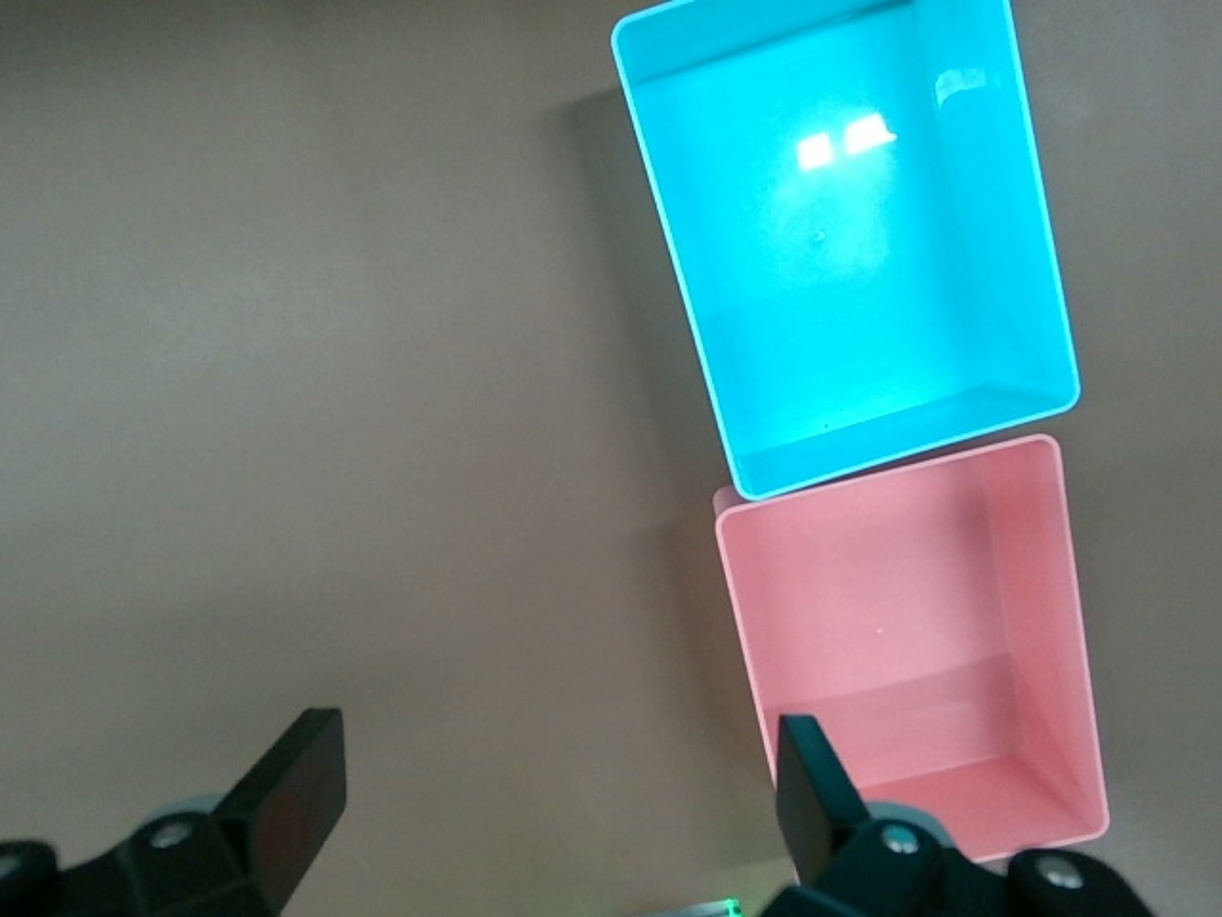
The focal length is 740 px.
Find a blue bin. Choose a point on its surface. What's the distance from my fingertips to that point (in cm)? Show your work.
Where the fingertips would meet: at (566, 730), depth ~ 16.4 cm
Blue bin: at (837, 148), depth ~ 55.7 cm
Forward = object depth - fingertip depth = 55.7 - 16.4 = 39.3 cm
Right of the fingertips ~ 17.9 cm
Down from the fingertips ~ -29.8 cm
Distance = sqrt(forward**2 + right**2 + down**2) = sqrt(39.3**2 + 17.9**2 + (-29.8)**2) = 52.5 cm
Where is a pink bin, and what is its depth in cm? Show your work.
Location: (905, 597)
Edges: (754, 692), (1083, 635)
Apparent size = sqrt((1083 - 754)**2 + (692 - 635)**2) = 334 px
Real size ~ 25.4 cm
Distance = focal length * real size / apparent size = 740 * 25.4 / 334 = 56.3 cm
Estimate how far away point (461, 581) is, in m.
0.62
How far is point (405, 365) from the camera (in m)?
0.59
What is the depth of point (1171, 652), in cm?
62.4
